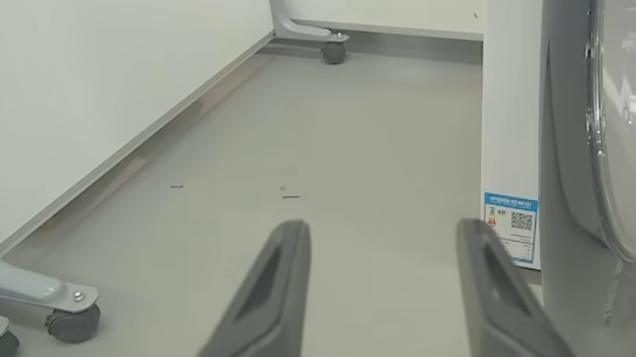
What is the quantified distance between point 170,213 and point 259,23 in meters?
0.546

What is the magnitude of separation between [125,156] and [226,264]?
12.00 inches

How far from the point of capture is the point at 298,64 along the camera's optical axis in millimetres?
1148

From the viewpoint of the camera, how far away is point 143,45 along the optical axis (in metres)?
0.936

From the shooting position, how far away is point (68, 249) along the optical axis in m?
0.787

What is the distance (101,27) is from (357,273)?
51.8 centimetres

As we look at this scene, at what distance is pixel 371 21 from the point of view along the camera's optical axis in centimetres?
119.9

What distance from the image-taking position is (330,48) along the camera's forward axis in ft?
3.858

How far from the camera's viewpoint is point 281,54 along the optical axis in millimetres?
1191

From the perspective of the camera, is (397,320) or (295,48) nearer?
(397,320)

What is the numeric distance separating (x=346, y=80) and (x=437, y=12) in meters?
0.242

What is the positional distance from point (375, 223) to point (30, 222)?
0.471m

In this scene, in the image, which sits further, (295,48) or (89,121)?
(295,48)

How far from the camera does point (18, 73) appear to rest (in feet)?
2.451

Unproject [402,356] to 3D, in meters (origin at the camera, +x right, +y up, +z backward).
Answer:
(0.092, -0.192, -0.623)

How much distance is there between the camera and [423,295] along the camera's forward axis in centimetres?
68.1

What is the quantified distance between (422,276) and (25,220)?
0.536 m

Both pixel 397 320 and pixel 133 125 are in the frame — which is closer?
pixel 397 320

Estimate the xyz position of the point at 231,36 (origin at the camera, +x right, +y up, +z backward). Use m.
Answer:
(-0.170, 0.282, -1.130)

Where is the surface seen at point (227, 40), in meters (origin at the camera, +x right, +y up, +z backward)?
(-0.176, 0.274, -1.127)

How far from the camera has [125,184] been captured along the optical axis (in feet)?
2.893
